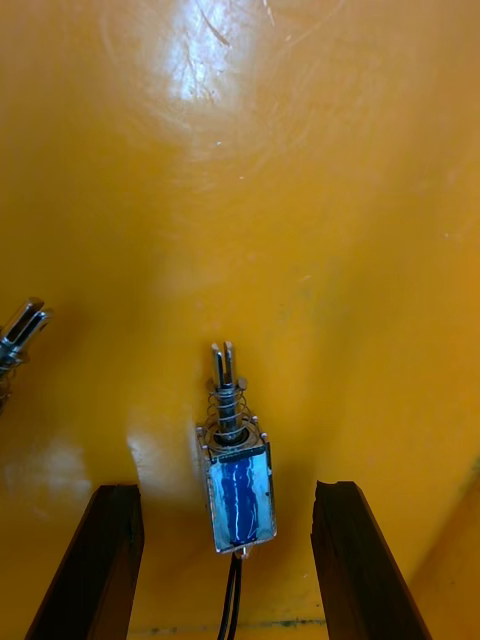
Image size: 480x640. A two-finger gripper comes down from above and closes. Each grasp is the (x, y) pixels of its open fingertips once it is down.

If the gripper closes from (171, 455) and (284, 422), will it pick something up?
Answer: Yes

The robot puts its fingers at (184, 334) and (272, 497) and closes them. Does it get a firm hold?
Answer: No

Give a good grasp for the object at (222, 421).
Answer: [[157, 469], [301, 441]]

